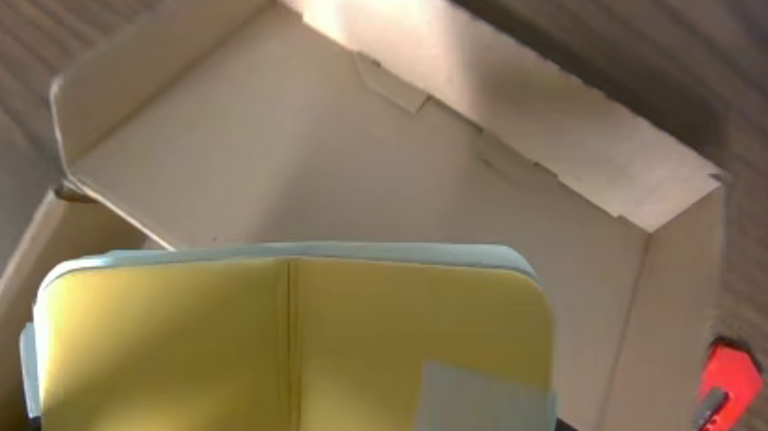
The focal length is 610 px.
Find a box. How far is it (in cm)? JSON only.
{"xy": [309, 109], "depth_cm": 24.3}
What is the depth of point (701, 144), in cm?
26.3
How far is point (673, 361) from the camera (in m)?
0.19
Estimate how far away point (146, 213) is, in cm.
19.9
